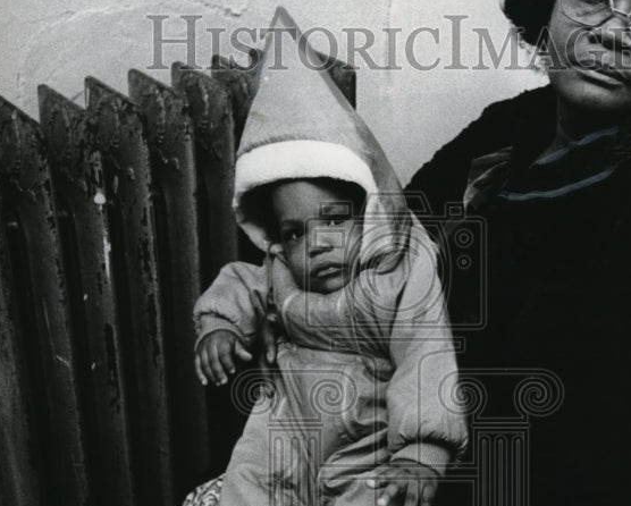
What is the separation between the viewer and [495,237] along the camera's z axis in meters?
1.14

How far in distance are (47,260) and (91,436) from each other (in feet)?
0.68

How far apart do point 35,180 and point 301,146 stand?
0.90 ft

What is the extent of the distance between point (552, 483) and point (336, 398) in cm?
25

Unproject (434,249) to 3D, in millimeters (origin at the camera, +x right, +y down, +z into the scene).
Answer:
(127, -4, 1151)

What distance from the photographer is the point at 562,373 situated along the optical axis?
111cm

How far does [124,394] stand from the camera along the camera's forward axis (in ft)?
3.93

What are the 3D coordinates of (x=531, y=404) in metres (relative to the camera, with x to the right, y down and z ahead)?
(0.23, 0.16, 1.13)

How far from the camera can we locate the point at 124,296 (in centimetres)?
119

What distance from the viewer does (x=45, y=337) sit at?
119 cm

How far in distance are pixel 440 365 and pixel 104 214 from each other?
1.27 feet

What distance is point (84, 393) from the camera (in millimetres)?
1206

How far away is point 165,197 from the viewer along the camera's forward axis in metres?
1.18

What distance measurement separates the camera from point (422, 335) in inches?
44.4

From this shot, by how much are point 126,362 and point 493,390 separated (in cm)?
40

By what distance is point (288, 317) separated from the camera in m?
1.16

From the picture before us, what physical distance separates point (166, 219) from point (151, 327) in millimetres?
118

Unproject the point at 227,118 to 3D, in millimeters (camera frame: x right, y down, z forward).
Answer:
(-93, -143, 1167)
